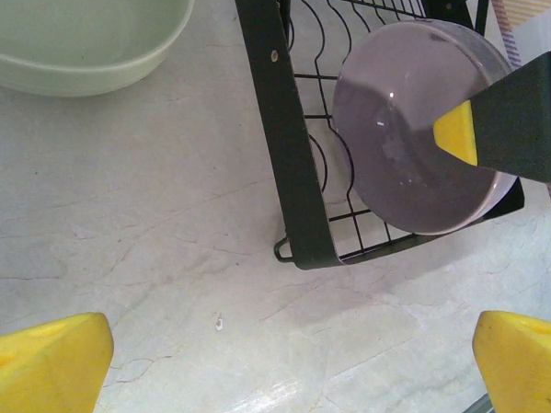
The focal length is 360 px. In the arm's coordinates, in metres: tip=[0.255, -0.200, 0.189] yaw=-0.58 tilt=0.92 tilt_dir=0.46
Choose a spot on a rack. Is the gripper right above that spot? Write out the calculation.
Rack: pixel (301, 24)
Going straight down, the gripper lands at: (142, 318)
Offset right in the picture ≈ 0.118 m
Offset up in the picture ≈ 0.277 m
Picture right, in the arm's axes = (cos(yaw), sin(yaw)) = (cos(-0.58), sin(-0.58)) = (0.836, -0.548)
Picture up, in the arm's axes = (-sin(yaw), cos(yaw)) = (0.548, 0.836)
Move = offset right × picture right + offset up × picture up = 0.118 × (0.836, -0.548) + 0.277 × (0.548, 0.836) = (0.250, 0.167) m
Target = tip + move = (0.255, -0.200) + (0.250, 0.167) = (0.505, -0.033) m
Length of the move = √(0.250² + 0.167²) = 0.301 m
Lined up (within 0.02 m)? 0.301 ≥ 0.02, so no
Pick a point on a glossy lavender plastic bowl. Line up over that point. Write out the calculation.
Glossy lavender plastic bowl: pixel (411, 70)
Going straight down, the gripper lands at: (142, 318)
Offset right in the picture ≈ 0.145 m
Offset up in the picture ≈ 0.171 m
Picture right, in the arm's axes = (cos(yaw), sin(yaw)) = (cos(-0.58), sin(-0.58)) = (0.836, -0.548)
Picture up, in the arm's axes = (-sin(yaw), cos(yaw)) = (0.548, 0.836)
Move = offset right × picture right + offset up × picture up = 0.145 × (0.836, -0.548) + 0.171 × (0.548, 0.836) = (0.215, 0.063) m
Target = tip + move = (0.255, -0.200) + (0.215, 0.063) = (0.470, -0.137) m
Length of the move = √(0.215² + 0.063²) = 0.224 m
Lined up before moving (within 0.02 m)? 0.224 ≥ 0.02, so no
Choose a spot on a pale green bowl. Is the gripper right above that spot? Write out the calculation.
Pale green bowl: pixel (83, 33)
Going straight down, the gripper lands at: (142, 318)
Offset right in the picture ≈ -0.061 m
Offset up in the picture ≈ 0.184 m
Picture right, in the arm's axes = (cos(yaw), sin(yaw)) = (cos(-0.58), sin(-0.58)) = (0.836, -0.548)
Picture up, in the arm's axes = (-sin(yaw), cos(yaw)) = (0.548, 0.836)
Move = offset right × picture right + offset up × picture up = -0.061 × (0.836, -0.548) + 0.184 × (0.548, 0.836) = (0.050, 0.187) m
Target = tip + move = (0.255, -0.200) + (0.050, 0.187) = (0.305, -0.013) m
Length of the move = √(0.050² + 0.187²) = 0.194 m
Lined up (within 0.02 m)? 0.194 ≥ 0.02, so no
